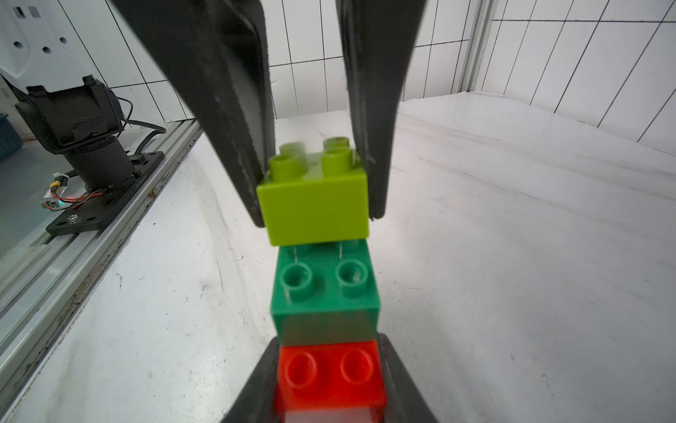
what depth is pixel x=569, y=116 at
Around 42.5 cm

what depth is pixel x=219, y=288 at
Around 21.7 cm

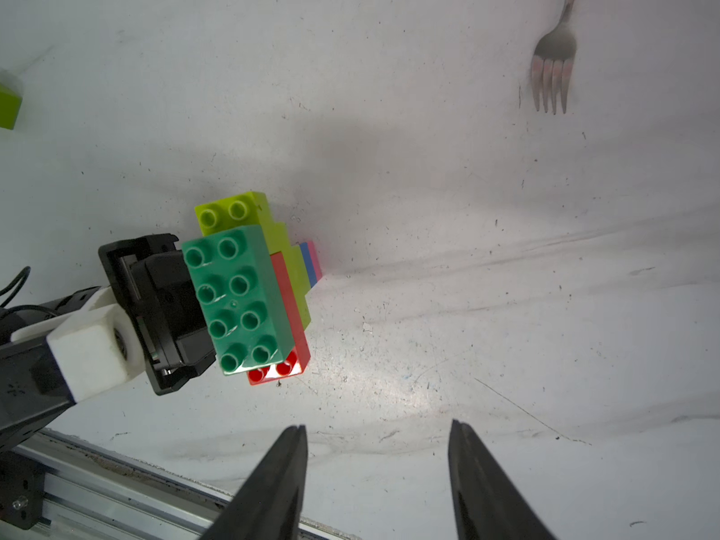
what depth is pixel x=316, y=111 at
Around 25.0 cm

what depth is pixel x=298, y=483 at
Around 9.0 cm

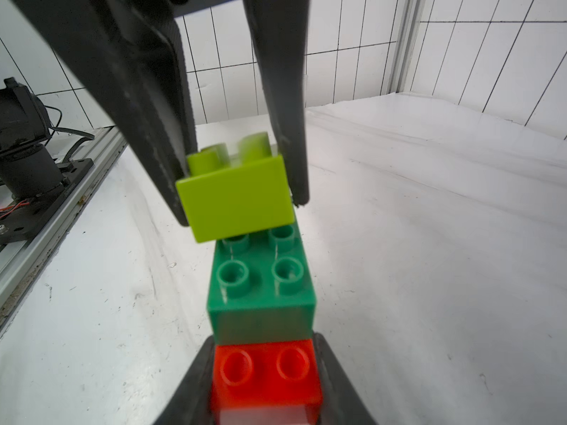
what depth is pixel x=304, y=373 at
Around 6.6 cm

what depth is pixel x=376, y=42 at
Around 62.9 cm

